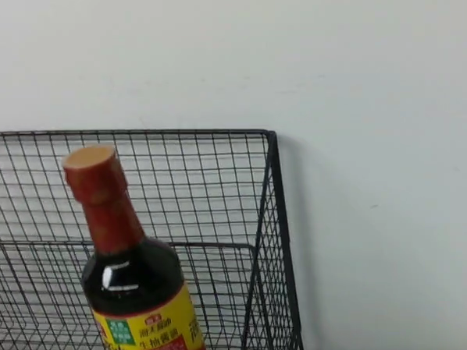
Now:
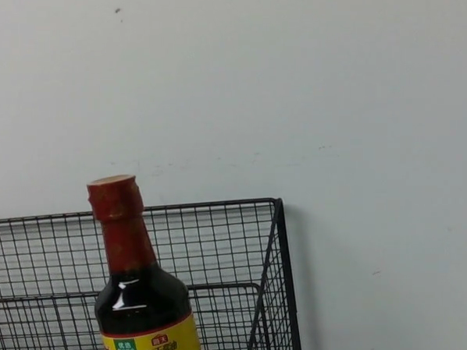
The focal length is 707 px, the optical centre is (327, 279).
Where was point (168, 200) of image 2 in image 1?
[148, 124]
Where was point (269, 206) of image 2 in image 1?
[261, 138]
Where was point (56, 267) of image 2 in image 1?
[30, 187]
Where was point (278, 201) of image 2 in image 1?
[271, 134]
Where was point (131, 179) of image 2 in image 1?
[111, 159]
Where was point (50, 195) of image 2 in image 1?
[14, 111]
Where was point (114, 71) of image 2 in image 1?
out of view
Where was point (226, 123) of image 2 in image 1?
[212, 46]
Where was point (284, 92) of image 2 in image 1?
[279, 16]
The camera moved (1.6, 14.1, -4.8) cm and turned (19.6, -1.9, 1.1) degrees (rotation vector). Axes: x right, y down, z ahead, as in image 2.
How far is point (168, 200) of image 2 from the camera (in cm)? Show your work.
Same point in image 1: (148, 124)
Lens distortion: small
Corrected for the turn = (148, 124) rotated by (-19.6, 1.9, -1.1) degrees = (175, 372)
Disparity in y = 372 - 200 = 172 px
Pixels from centre = 372 - 279 = 93 px
Depth = (focal length × move down - pixels from centre × move ahead) / disparity = (707 × 14.1 - 93 × (-4.8)) / 172 = (9968.7 - (-446.4)) / 172 = 10415.1 / 172 = 60.6 cm
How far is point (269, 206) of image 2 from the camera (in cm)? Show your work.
Same point in image 1: (261, 138)
Lens distortion: small
Corrected for the turn = (261, 138) rotated by (-19.6, 1.9, -1.1) degrees = (285, 384)
Disparity in y = 384 - 206 = 178 px
Pixels from centre = 384 - 279 = 105 px
Depth = (focal length × move down - pixels from centre × move ahead) / disparity = (707 × 14.1 - 105 × (-4.8)) / 178 = (9968.7 - (-504)) / 178 = 10472.7 / 178 = 58.8 cm
